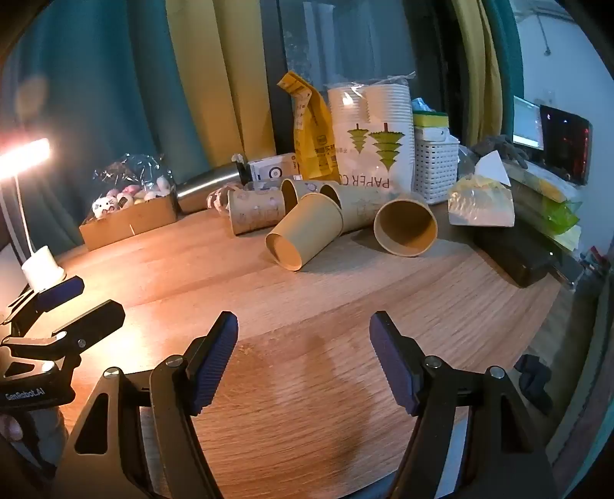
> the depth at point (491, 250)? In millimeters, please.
230
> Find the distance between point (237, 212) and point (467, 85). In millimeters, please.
1097
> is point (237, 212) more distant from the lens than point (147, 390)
Yep.
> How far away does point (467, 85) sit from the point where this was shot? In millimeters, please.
647
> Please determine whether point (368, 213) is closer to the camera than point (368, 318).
Nope.
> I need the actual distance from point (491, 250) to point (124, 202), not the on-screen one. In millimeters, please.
658
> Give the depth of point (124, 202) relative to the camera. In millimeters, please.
397
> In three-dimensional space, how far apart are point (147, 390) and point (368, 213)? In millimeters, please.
300
